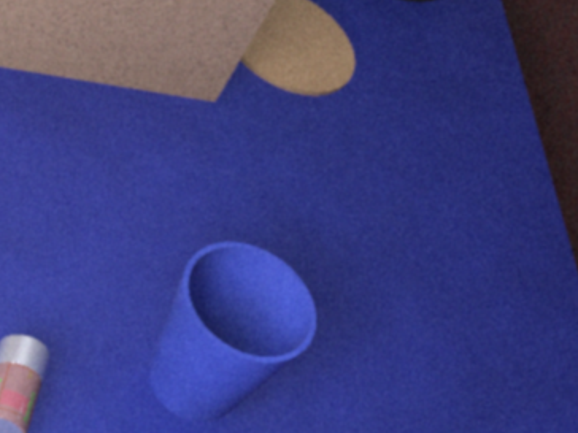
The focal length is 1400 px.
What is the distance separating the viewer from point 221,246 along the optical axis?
722 mm

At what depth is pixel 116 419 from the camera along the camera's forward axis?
2.366ft

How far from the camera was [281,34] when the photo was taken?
97.7 cm

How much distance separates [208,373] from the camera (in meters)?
0.700

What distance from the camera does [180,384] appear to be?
0.719 meters
